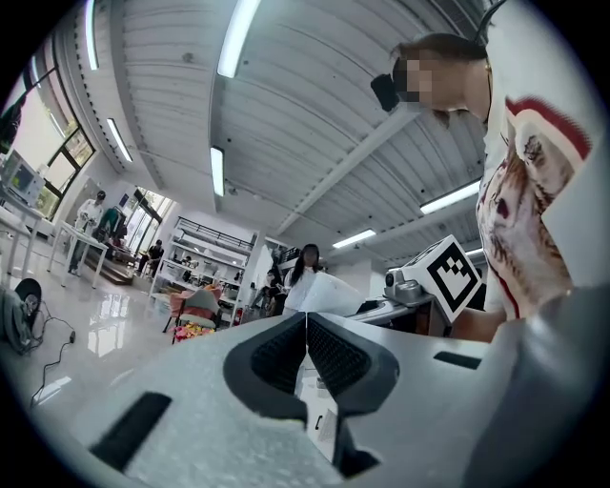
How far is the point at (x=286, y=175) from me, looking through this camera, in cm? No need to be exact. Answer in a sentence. The z-distance from the camera to the point at (x=286, y=175) is 241cm.
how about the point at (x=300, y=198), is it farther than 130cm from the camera yes
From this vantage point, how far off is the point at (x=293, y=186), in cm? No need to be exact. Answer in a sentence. The camera is separated from the point at (x=293, y=186) by 263cm.
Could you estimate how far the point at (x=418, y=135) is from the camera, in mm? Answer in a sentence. The point at (x=418, y=135) lies at roughly 1253mm from the camera.
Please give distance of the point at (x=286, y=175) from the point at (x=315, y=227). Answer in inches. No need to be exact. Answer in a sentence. Between the point at (x=286, y=175) and the point at (x=315, y=227), the distance is 69in.
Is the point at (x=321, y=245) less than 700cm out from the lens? yes
